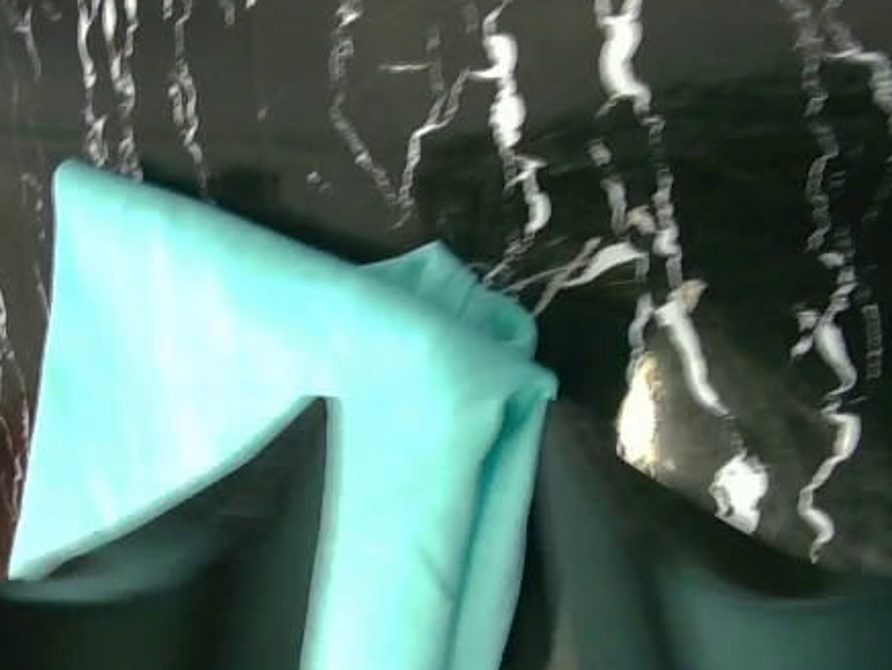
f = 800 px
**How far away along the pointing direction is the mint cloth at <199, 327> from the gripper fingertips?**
approximately 3.1 inches

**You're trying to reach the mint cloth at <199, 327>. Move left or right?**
left

